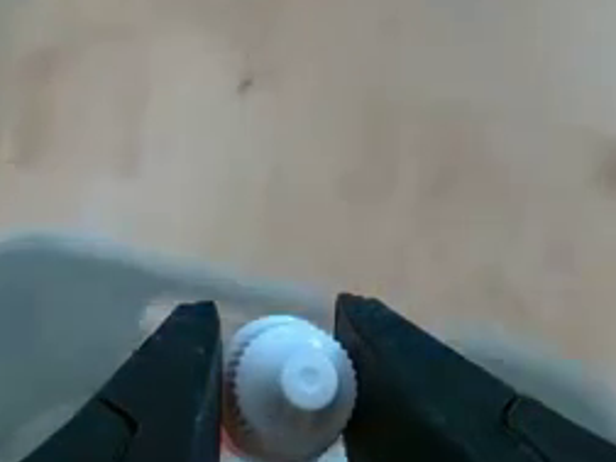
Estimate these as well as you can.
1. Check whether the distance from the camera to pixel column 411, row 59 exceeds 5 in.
Yes.
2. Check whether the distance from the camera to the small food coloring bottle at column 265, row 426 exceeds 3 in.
Yes.
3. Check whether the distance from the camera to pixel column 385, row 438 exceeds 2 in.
Yes.
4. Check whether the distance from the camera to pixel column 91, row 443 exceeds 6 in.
No.
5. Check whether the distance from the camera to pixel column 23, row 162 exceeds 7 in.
Yes.
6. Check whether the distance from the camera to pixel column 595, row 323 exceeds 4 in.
Yes.
